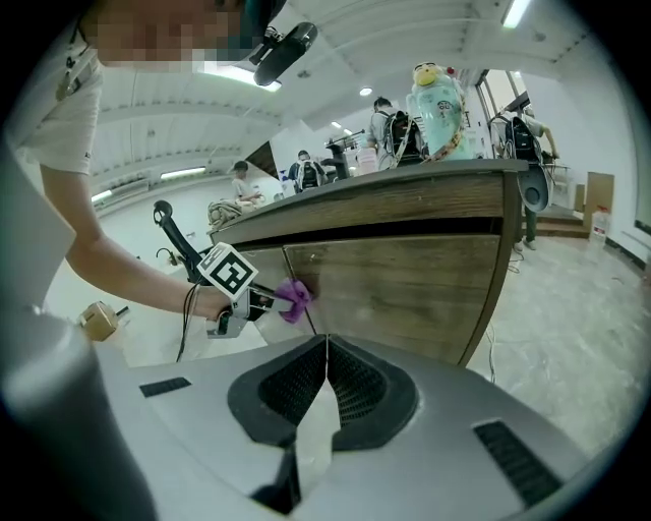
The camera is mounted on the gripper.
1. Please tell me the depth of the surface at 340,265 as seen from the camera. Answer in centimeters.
27.1 centimeters
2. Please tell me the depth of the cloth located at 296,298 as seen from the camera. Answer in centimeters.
32.5 centimeters
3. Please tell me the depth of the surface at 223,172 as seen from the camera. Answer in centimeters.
411.4 centimeters
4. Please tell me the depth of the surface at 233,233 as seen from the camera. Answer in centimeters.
39.7 centimeters
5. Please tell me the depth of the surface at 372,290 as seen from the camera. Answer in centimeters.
26.0 centimeters
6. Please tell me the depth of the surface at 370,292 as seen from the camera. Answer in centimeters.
26.4 centimeters
